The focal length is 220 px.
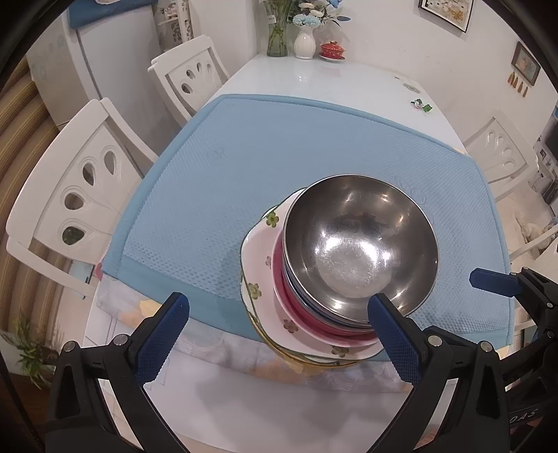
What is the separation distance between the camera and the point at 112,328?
209mm

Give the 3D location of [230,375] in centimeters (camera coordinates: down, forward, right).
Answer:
(15.6, 19.5, -5.2)

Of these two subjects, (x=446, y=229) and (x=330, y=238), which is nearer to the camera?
(x=330, y=238)

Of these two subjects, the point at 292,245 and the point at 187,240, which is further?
the point at 187,240

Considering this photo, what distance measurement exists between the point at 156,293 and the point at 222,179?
0.613 ft

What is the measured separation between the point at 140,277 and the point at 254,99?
16.90 inches

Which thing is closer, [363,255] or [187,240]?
[363,255]

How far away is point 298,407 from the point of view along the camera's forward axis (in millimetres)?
181

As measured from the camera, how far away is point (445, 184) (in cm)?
32.4

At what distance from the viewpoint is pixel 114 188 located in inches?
13.23

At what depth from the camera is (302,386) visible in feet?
0.628

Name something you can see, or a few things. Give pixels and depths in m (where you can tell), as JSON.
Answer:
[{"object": "red lidded cup", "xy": [333, 49]}, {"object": "white table", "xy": [331, 80], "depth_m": 0.512}, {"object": "steel bowl", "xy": [359, 244], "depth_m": 0.170}, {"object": "pink floral dish", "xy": [256, 251], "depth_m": 0.205}, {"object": "blue mat", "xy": [244, 167], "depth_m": 0.319}]

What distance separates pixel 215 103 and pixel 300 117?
203 millimetres

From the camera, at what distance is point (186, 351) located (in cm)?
20.5

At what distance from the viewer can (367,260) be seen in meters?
0.165

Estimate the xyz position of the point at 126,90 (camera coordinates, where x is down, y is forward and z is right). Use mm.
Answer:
(-585, 558, -613)

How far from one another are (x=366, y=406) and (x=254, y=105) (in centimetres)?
55.8

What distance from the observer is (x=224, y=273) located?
0.245m
